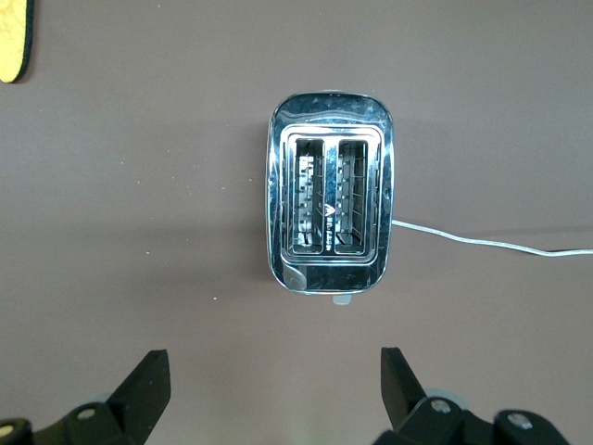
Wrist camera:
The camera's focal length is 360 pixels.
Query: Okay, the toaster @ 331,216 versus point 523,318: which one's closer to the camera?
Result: toaster @ 331,216
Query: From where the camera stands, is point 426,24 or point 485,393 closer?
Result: point 426,24
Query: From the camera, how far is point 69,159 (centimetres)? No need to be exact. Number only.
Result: 60
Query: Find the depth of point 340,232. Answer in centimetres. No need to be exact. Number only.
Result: 53
